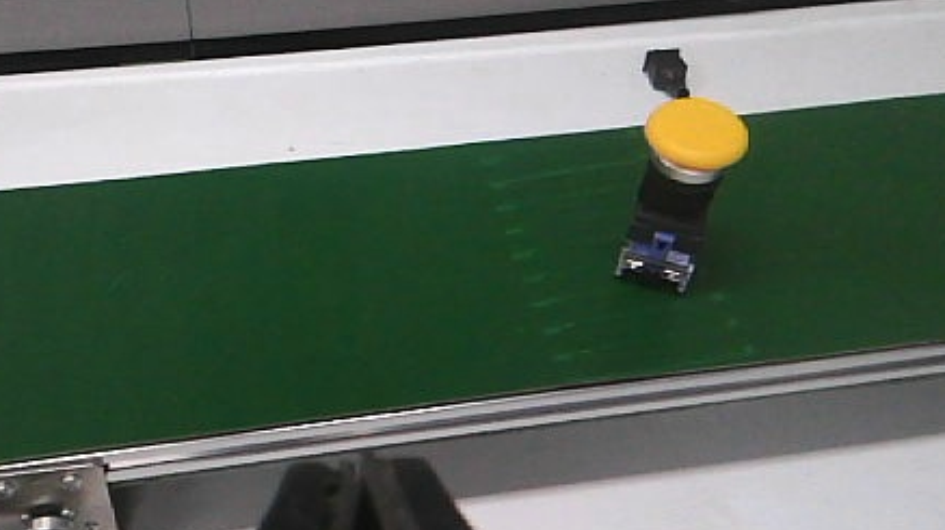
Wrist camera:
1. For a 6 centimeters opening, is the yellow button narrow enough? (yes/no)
yes
